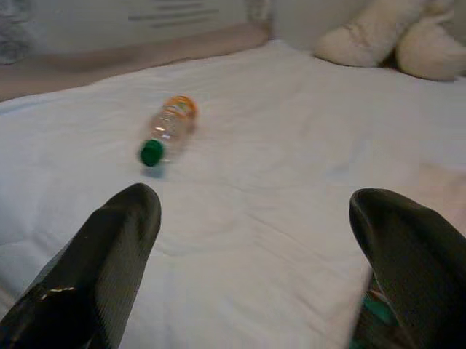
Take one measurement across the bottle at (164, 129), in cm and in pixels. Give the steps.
Actual size ≈ 6.1 cm
Endpoints: (151, 122), (185, 142)
Apparent size = √((185 - 151)² + (142 - 122)²) = 39 px
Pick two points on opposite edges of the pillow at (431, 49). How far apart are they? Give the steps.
Actual size ≈ 19.7 cm
Endpoints: (431, 16), (431, 79)
Apparent size = 79 - 16 = 63 px
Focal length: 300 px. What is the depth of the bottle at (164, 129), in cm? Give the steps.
Depth = focal length · actual size / apparent size = 300 · 6.1 / 39 = 46.9 cm
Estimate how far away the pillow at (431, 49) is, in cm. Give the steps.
Depth = focal length · actual size / apparent size = 300 · 19.7 / 63 = 93.8 cm
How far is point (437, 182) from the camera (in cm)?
44.3
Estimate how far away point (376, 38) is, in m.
0.971
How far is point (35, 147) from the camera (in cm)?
41.8
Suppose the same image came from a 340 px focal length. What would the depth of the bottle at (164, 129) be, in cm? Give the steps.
Depth = focal length · actual size / apparent size = 340 · 6.1 / 39 = 53.2 cm
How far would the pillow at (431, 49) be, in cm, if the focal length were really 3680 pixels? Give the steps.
Depth = focal length · actual size / apparent size = 3680 · 19.7 / 63 = 1150.7 cm
